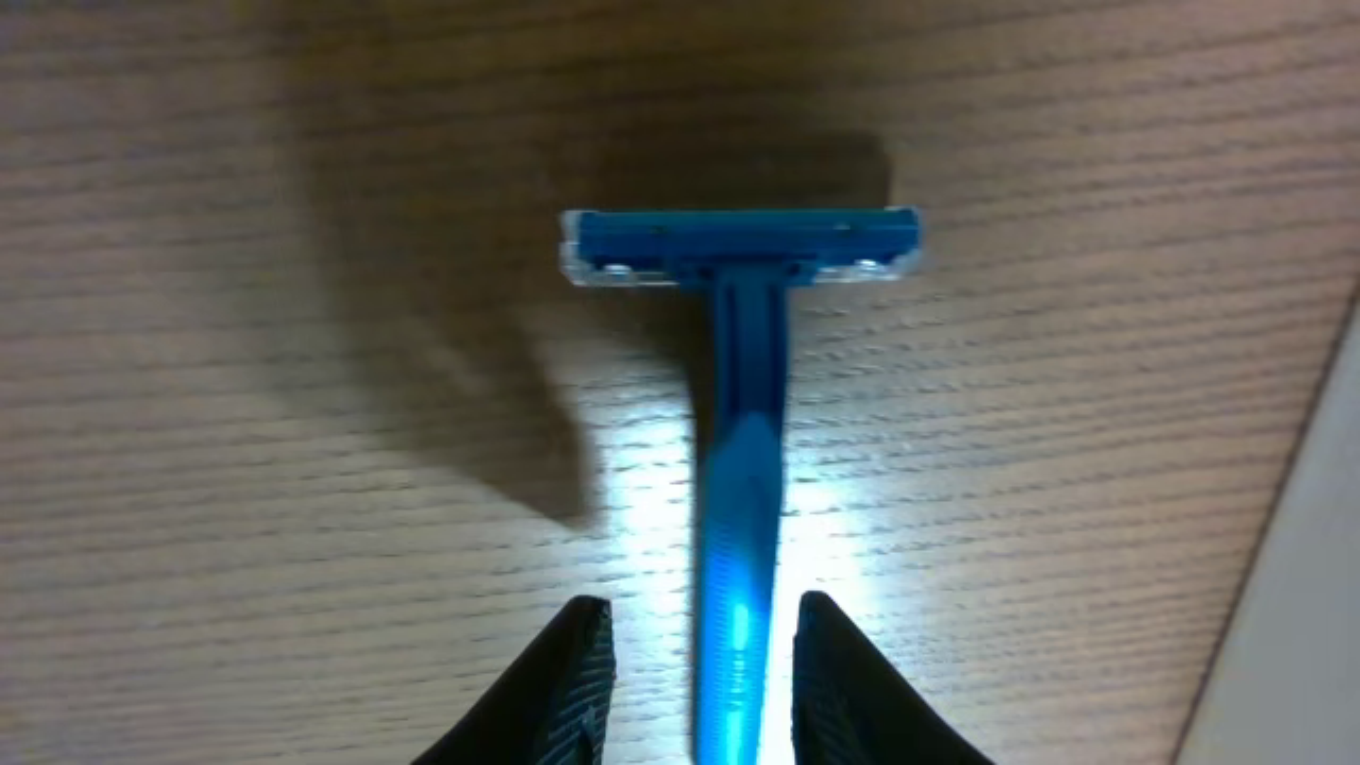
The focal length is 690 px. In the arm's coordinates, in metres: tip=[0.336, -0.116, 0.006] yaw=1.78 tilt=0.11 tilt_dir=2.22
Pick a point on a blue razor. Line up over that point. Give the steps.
Blue razor: pixel (734, 253)
Spot straight below the gripper: (670, 549)
Gap right in the picture ≈ 0.007 m
Gap up in the picture ≈ 0.051 m
Picture right, in the arm's axes = (cos(yaw), sin(yaw)) = (cos(1.78), sin(1.78)) = (-0.208, 0.978)
Picture up, in the arm's axes = (-sin(yaw), cos(yaw)) = (-0.978, -0.208)
Move = gap right * picture right + gap up * picture up = 0.007 * (-0.208, 0.978) + 0.051 * (-0.978, -0.208) = (-0.051, -0.004) m
Target = tip + move = (0.336, -0.116) + (-0.051, -0.004) = (0.285, -0.120) m
Distance to move = sqrt((-0.051)^2 + (-0.004)^2) = 0.051 m
Lined up to begin with (within 0.02 m)? 0.051 >= 0.02, so no
